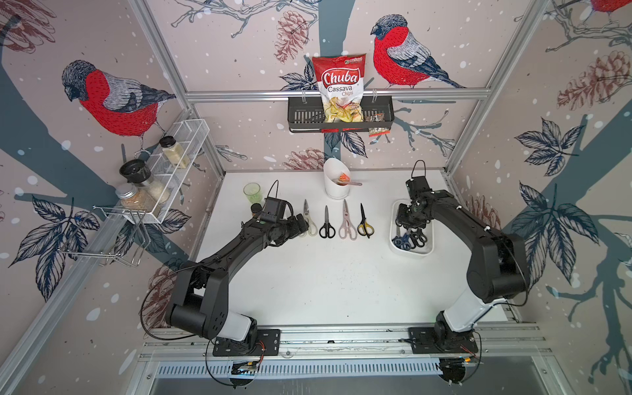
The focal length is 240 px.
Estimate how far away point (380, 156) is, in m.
1.238
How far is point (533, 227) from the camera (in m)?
0.786
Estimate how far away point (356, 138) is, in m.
1.163
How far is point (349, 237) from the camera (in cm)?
98.7
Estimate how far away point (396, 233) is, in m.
0.991
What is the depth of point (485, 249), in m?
0.469
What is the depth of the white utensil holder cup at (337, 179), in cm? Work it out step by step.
Edges: (337, 158), (337, 200)
Real size ≈ 19.2 cm
Apparent size = 200 − 158 = 42 px
Depth = focal length × real size ÷ apparent size = 240 × 19.2 ÷ 42 = 109.7 cm
